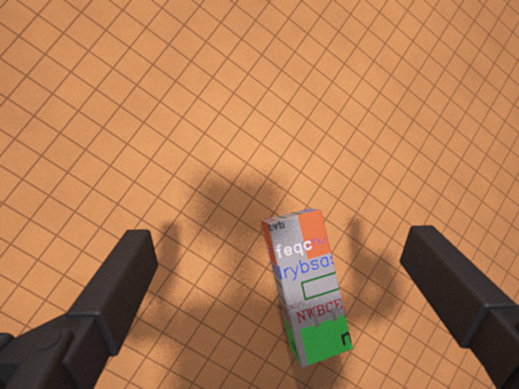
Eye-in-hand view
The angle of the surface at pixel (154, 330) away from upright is 90°.
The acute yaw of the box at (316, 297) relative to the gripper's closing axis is 77°.
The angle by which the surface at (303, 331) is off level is 0°.
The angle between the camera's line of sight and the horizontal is 80°.
